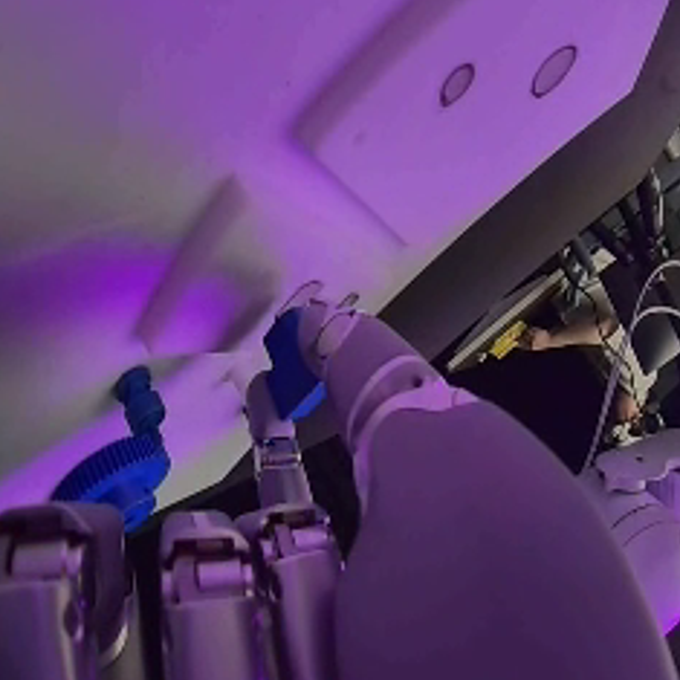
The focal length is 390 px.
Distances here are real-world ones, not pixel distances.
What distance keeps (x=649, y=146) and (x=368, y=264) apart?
0.394 m

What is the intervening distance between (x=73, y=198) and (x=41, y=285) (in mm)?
19

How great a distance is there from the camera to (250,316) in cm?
13.8

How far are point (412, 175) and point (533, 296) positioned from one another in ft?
5.046

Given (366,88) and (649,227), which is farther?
(649,227)

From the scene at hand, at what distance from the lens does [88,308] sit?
3.62 inches

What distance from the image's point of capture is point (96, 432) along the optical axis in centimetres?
13.3

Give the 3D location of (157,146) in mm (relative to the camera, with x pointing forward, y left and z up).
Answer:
(77, 38, 34)

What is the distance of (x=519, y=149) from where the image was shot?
0.554ft

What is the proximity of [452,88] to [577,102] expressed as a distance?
9.6cm

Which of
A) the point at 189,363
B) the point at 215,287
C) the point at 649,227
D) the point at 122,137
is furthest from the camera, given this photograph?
the point at 649,227

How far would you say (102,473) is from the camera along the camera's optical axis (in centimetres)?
13.9

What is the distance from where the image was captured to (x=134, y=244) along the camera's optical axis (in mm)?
90

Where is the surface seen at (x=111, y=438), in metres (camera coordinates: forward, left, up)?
(0.144, 0.095, -0.027)

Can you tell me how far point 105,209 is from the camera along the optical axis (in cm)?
7.8

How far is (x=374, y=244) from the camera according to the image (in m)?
0.170

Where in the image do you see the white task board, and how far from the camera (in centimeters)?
[122, 102], 6.5 centimeters

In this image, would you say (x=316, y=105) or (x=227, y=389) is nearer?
(x=316, y=105)
